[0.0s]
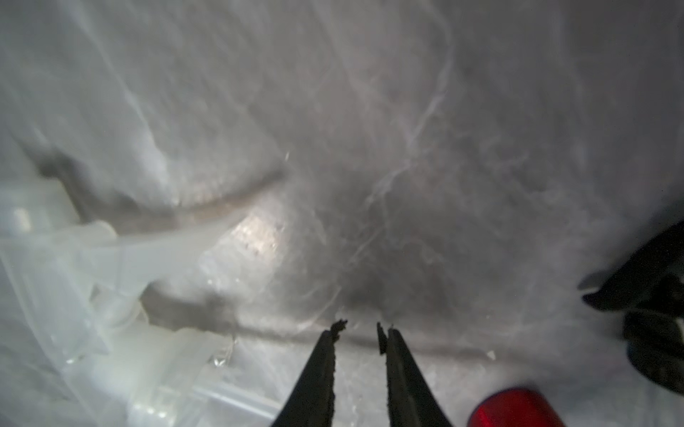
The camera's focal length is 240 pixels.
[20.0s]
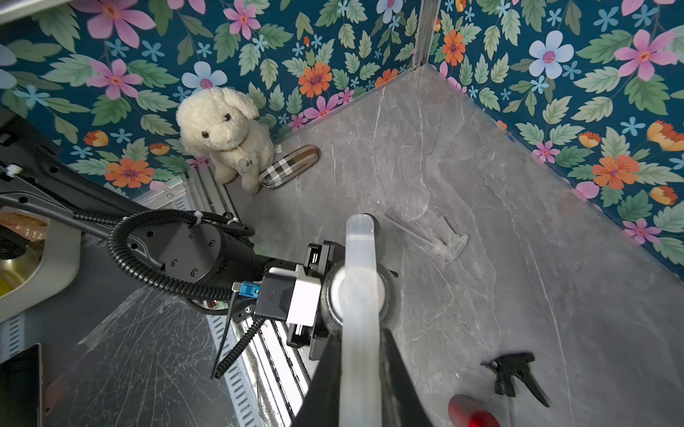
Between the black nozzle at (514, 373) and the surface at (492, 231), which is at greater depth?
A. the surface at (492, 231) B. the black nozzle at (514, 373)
A. the surface at (492, 231)
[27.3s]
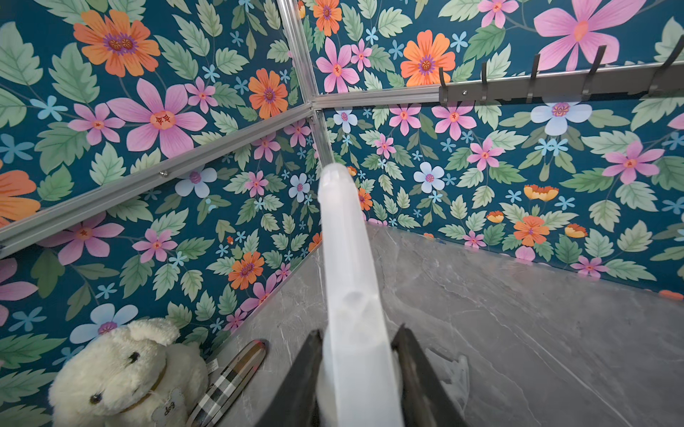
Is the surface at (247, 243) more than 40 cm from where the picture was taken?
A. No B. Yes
B. Yes
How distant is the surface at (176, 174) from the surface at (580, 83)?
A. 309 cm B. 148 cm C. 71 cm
C. 71 cm
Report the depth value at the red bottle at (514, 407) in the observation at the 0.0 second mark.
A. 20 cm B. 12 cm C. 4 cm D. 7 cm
B. 12 cm
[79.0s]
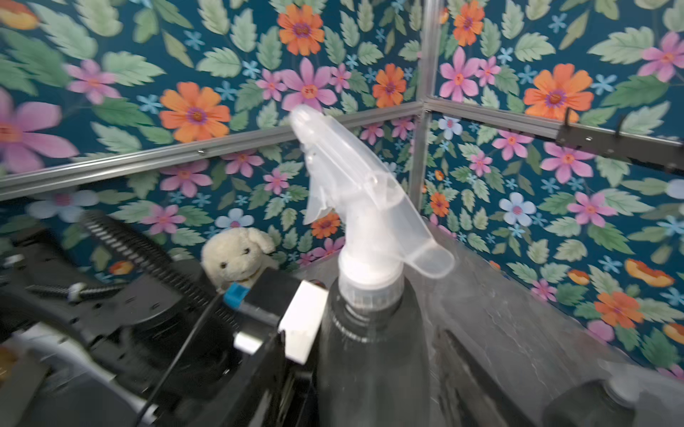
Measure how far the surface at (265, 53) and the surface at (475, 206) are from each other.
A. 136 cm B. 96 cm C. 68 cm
C. 68 cm
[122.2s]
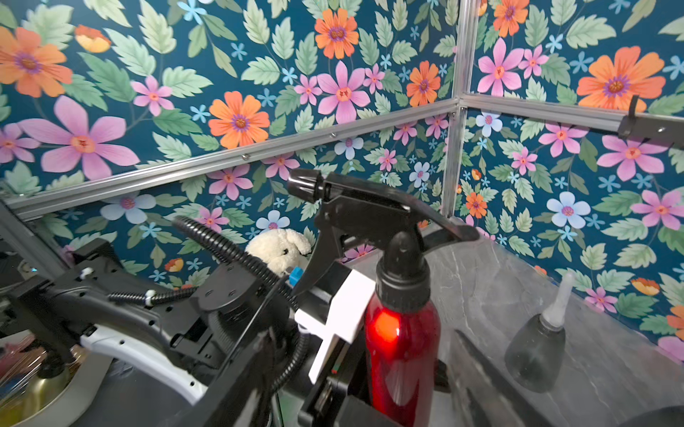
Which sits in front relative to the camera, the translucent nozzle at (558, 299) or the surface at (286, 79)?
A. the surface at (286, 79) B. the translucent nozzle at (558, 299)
B. the translucent nozzle at (558, 299)
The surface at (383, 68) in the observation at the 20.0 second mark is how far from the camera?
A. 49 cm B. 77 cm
B. 77 cm
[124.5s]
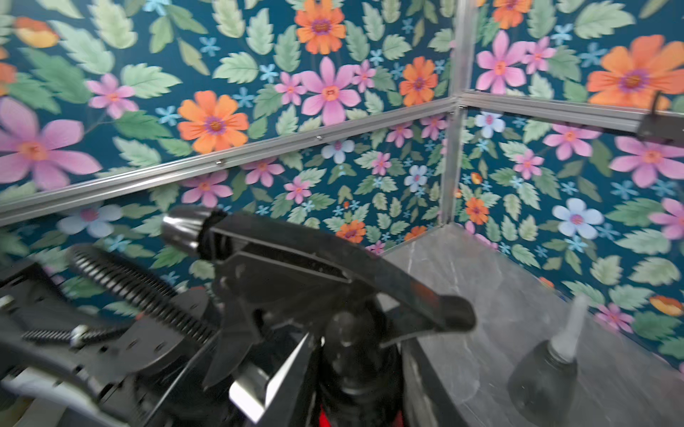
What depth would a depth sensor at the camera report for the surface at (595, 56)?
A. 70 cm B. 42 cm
B. 42 cm
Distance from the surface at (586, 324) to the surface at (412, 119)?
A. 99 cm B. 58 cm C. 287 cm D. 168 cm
B. 58 cm
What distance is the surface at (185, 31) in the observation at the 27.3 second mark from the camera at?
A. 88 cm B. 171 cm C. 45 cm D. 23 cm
C. 45 cm
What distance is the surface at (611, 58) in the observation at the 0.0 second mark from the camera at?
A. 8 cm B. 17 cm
A. 8 cm
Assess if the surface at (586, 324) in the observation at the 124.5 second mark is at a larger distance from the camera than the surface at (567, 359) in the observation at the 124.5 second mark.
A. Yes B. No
A. Yes
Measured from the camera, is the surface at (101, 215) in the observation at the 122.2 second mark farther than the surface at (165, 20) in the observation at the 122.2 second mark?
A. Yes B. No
A. Yes
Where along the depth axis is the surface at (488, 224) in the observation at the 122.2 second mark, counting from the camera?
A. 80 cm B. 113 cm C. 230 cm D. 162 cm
A. 80 cm
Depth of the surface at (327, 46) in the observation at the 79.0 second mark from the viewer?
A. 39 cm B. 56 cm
B. 56 cm
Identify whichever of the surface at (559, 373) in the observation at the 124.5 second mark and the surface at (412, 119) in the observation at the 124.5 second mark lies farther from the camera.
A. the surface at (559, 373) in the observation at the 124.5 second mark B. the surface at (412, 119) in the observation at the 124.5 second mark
B. the surface at (412, 119) in the observation at the 124.5 second mark
